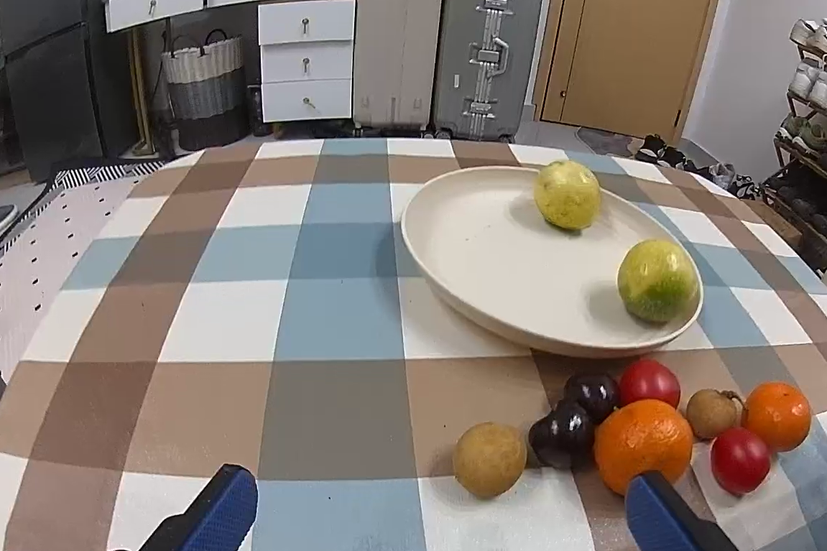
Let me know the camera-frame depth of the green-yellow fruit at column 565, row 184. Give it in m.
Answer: 0.371 meters
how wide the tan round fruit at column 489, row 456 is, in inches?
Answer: 1.3 inches
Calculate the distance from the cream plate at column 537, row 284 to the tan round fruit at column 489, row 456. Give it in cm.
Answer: 18.0 centimeters
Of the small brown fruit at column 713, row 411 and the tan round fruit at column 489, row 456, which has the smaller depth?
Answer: The tan round fruit
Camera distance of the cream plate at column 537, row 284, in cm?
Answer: 34.0 centimeters
